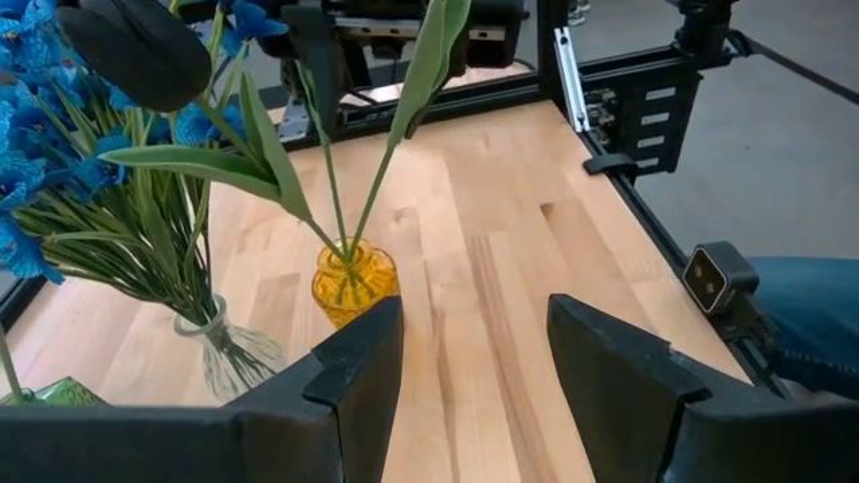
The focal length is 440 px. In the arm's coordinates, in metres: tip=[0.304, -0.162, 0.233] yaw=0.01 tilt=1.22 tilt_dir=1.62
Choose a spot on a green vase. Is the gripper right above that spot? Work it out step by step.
Green vase: at (67, 393)
Where the gripper would land: below the picture
Gap right in the picture ≈ -0.313 m
Gap up in the picture ≈ 0.107 m
Picture right, in the arm's axes = (cos(yaw), sin(yaw)) = (cos(0.01), sin(0.01)) = (1.000, 0.010)
Picture up, in the arm's axes = (-sin(yaw), cos(yaw)) = (-0.010, 1.000)
Move = gap right * picture right + gap up * picture up = -0.313 * (1.000, 0.010) + 0.107 * (-0.010, 1.000) = (-0.314, 0.104) m
New position = tip + move = (0.304, -0.162) + (-0.314, 0.104) = (-0.010, -0.058) m
Distance to move = sqrt((-0.314)^2 + 0.104^2) = 0.331 m
Lined up (within 0.02 m)? 0.331 >= 0.02, so no
